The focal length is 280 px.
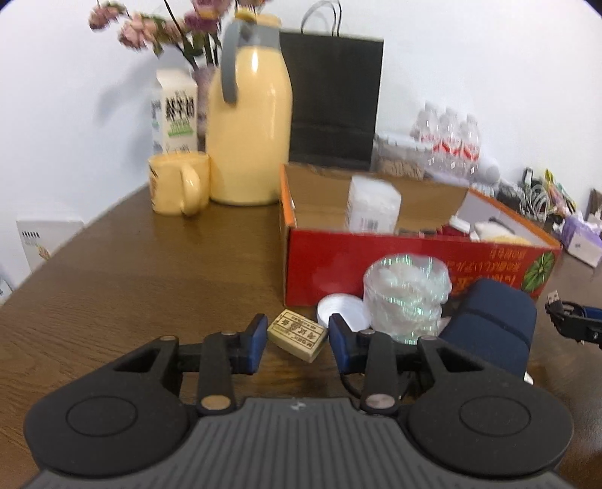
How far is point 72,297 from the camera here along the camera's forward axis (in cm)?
19.8

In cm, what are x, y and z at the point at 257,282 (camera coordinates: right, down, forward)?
(-3.8, 2.8, 25.4)

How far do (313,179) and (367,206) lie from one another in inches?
6.97

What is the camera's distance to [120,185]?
65.6 centimetres

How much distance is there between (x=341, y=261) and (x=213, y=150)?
30.3 cm

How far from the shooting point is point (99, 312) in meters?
0.189

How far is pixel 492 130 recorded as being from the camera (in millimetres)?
598

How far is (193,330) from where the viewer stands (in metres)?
0.191

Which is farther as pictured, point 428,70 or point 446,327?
point 428,70

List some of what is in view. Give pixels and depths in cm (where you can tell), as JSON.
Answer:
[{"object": "small tan printed block", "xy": [297, 334], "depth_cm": 15.4}, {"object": "yellow jug", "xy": [248, 124], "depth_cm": 37.3}, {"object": "brown table", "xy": [150, 271], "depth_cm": 25.0}, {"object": "shiny crinkled bag", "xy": [406, 293], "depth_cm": 15.9}, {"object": "white round lid", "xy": [340, 308]}]

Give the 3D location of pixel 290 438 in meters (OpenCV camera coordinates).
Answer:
(-0.002, 0.038, 0.048)

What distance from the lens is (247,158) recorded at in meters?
0.396

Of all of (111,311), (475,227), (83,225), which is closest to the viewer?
(111,311)

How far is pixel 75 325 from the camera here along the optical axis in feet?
0.558

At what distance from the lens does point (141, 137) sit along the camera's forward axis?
1.968ft

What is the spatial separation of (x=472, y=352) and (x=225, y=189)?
0.386 meters

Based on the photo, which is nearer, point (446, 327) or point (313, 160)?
point (446, 327)

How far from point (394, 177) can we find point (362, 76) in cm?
23.2
